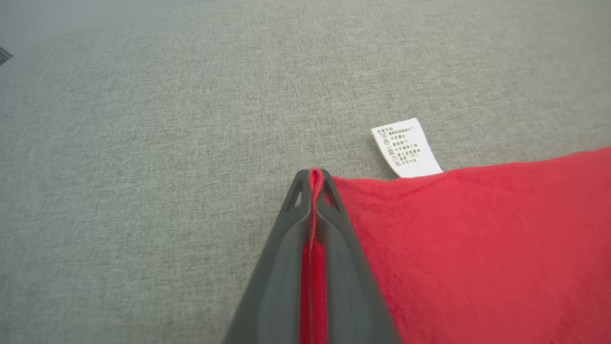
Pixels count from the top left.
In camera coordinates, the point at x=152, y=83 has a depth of 15.7 cm.
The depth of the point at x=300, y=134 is 13.0 cm.
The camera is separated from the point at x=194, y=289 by 10.1 cm.
